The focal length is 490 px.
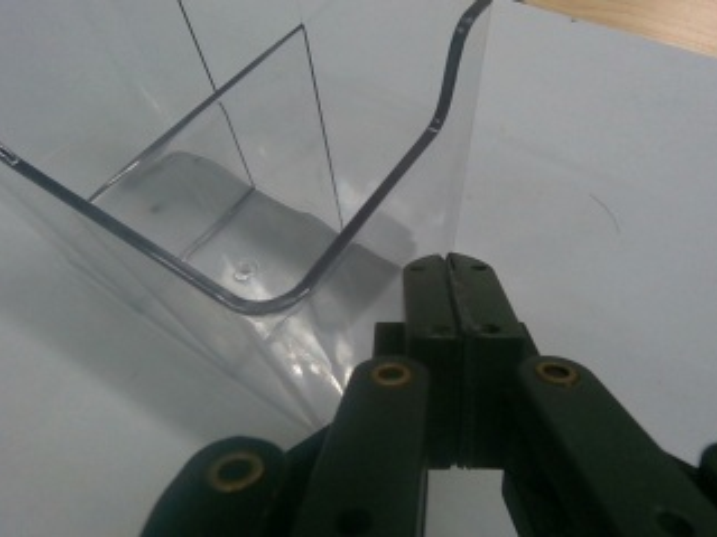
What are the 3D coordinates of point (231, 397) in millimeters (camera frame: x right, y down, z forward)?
(-37, 38, 147)

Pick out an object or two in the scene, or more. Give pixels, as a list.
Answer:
- clear organizer (263,224)

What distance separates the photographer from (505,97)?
203mm

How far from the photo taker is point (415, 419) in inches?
2.43

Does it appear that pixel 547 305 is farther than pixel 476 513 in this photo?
Yes

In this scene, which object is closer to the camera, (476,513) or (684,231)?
(476,513)

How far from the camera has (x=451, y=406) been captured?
78 millimetres

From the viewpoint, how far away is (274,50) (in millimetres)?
232

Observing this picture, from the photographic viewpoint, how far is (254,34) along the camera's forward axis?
0.239 metres

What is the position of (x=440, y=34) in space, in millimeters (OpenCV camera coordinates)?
(39, -112, 229)

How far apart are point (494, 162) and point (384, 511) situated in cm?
16.0

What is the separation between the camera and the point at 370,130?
199 mm

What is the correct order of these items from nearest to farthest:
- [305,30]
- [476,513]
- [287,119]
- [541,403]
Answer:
[541,403], [476,513], [287,119], [305,30]

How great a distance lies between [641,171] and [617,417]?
0.151m

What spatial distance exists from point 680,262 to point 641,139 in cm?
5.8

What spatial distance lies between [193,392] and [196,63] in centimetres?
15.6

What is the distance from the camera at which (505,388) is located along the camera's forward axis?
75 mm

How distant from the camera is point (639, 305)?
0.150m
